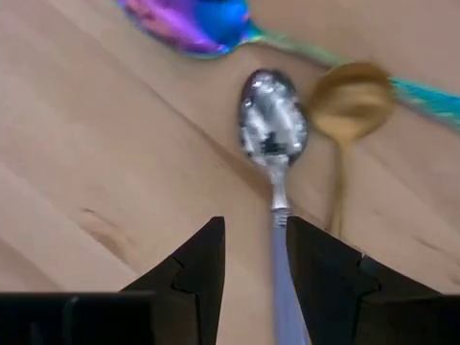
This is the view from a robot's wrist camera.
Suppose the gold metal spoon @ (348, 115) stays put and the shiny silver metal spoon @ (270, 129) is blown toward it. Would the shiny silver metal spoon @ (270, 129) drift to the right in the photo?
yes
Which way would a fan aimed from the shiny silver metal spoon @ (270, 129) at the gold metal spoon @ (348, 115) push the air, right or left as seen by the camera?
right
